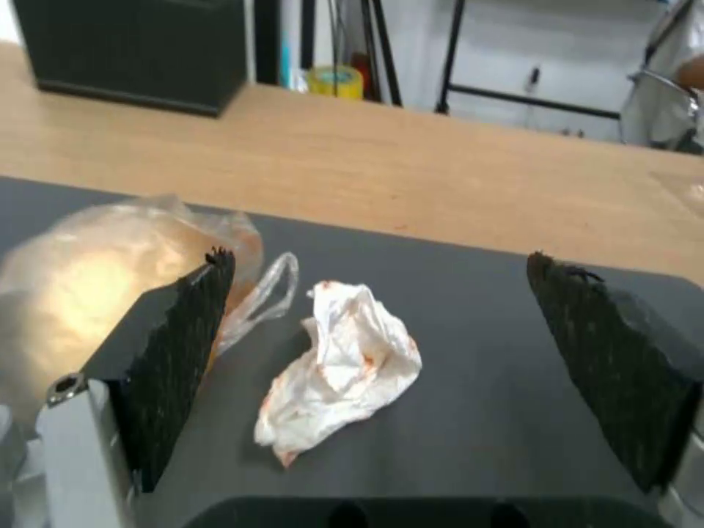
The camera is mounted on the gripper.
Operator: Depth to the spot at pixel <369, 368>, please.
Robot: From where the picture was taken, the spot at pixel <369, 368> is about 0.167 metres away.
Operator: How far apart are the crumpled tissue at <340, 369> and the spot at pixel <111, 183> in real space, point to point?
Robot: distance from the crumpled tissue at <340, 369> to the spot at pixel <111, 183> is roughly 0.232 metres
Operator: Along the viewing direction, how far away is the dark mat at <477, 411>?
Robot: The distance between the lens and the dark mat at <477, 411> is 0.188 metres.
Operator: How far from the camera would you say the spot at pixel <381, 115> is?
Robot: The picture puts the spot at pixel <381, 115> at a depth of 0.460 metres.
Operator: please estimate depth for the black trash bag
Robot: No black trash bag in view, so I can't say.
